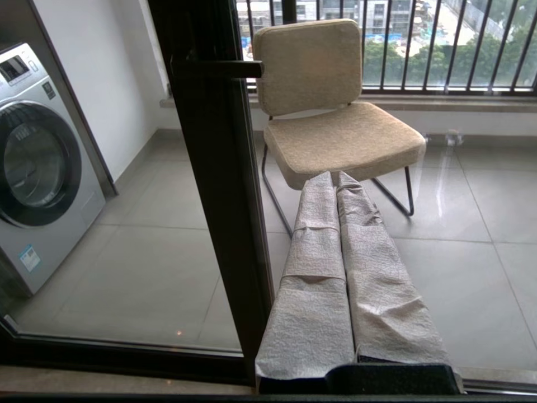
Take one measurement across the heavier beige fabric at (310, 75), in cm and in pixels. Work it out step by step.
Physical span ≈ 37.5 cm
Edge pixels: (304, 23), (314, 108)
Span in the image = √((314 − 304)² + (108 − 23)²) = 86 px
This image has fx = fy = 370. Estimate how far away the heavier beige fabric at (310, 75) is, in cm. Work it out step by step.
Distance from the camera = focal length × physical span ÷ span in the image = 370 × 37.5 ÷ 86 = 161.3 cm
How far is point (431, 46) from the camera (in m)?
1.918
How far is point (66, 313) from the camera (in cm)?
141.3
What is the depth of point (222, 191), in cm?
62.2
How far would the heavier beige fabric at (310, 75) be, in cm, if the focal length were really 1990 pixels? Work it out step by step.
Distance from the camera = focal length × physical span ÷ span in the image = 1990 × 37.5 ÷ 86 = 867.7 cm
